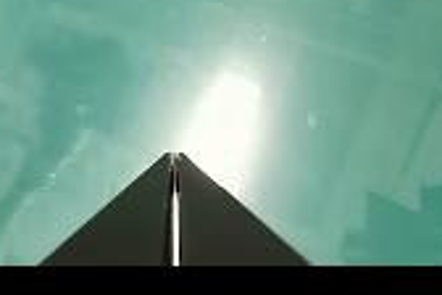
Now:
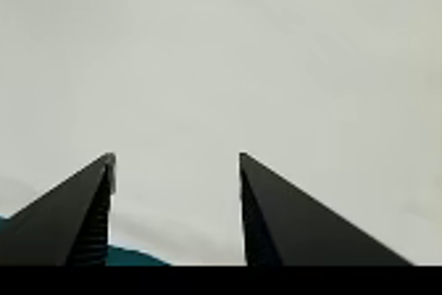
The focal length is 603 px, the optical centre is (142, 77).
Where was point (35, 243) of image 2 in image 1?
on the gripper
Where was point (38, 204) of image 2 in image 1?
on the gripper
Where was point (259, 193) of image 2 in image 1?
on the gripper
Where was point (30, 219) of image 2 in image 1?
on the gripper
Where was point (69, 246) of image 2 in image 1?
on the gripper
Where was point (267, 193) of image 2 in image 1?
on the gripper
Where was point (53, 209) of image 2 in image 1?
on the gripper
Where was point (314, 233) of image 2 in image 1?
on the gripper
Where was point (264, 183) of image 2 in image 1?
on the gripper
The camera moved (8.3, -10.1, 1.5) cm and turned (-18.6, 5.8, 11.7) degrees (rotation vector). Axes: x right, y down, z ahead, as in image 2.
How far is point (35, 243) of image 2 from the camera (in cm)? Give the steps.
In image 1: it moves with the camera, so can't triangulate
Depth ≈ 11.1 cm
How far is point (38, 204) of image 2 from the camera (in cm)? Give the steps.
In image 1: it moves with the camera, so can't triangulate
Depth ≈ 13.1 cm
